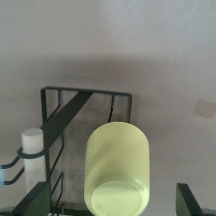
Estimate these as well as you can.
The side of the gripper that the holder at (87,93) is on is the left.
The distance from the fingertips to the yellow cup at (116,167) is 3.6 cm.
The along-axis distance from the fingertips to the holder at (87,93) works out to 14.6 cm.
